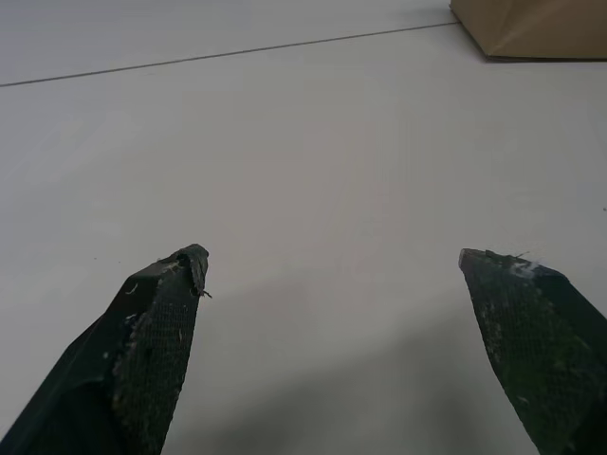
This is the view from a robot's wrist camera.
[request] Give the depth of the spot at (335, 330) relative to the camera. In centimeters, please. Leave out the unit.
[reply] 12.7
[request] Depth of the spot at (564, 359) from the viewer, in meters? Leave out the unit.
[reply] 0.063
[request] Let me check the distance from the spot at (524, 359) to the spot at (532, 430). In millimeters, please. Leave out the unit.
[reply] 13
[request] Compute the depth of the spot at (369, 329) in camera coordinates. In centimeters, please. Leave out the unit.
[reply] 12.6
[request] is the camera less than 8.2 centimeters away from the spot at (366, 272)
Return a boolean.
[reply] False
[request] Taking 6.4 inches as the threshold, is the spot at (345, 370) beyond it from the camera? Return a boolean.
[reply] False
